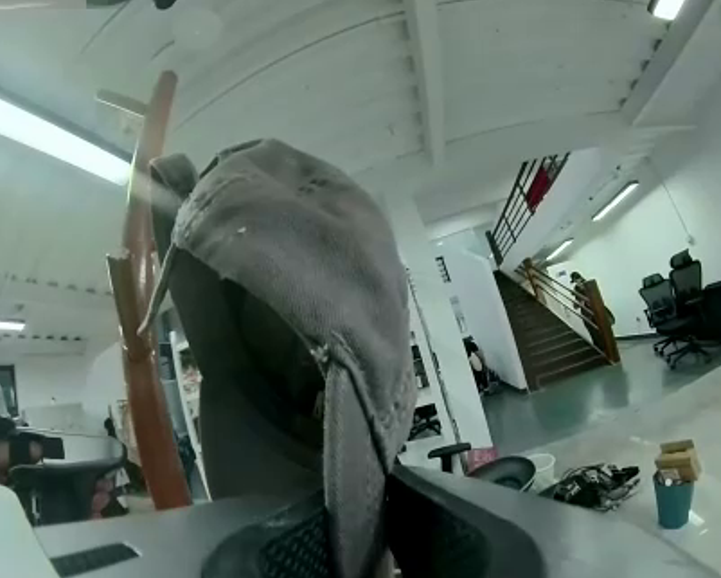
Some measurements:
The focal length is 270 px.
Could you estimate how far point <182, 352> is from the camera (meters)? Return JSON. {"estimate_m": 2.04}
i need the depth for point <597, 204>
(in meters) Return JSON. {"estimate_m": 3.49}
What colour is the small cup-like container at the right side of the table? The container is teal blue.
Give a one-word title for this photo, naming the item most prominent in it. Cap
quick check: the grey fabric located at <311, 319> or point <569, 170> closer to cam? Return JSON. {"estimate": "grey fabric located at <311, 319>"}
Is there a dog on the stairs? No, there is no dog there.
